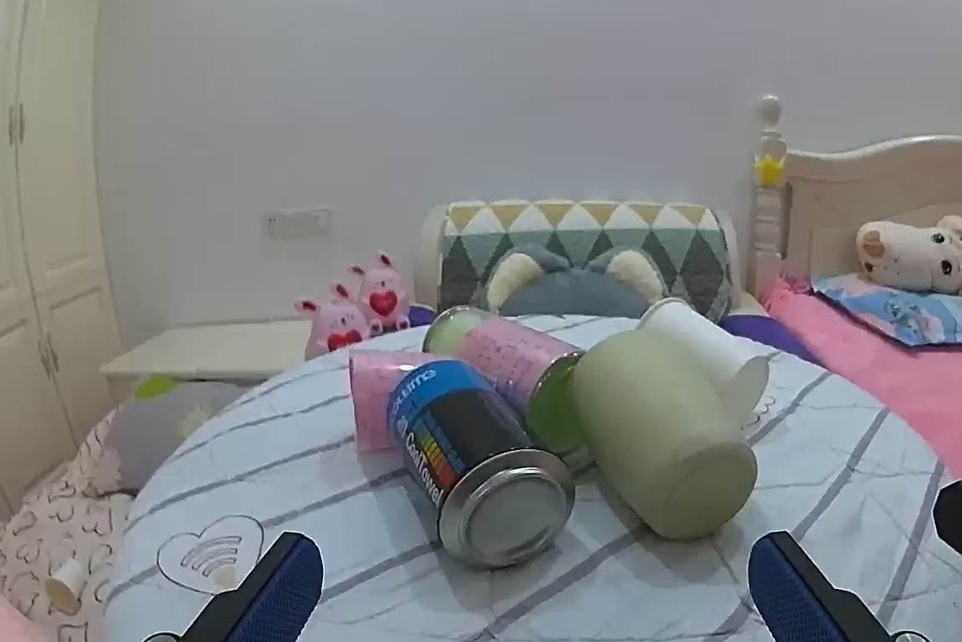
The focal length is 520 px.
Q: Tell me if the sage green cup @ (658,427) would slide into a 40 mm opening without touching the sides.
A: no
Q: how far the short pink cup @ (372,370) from the sage green cup @ (658,427)
Give it in mm.
A: 168
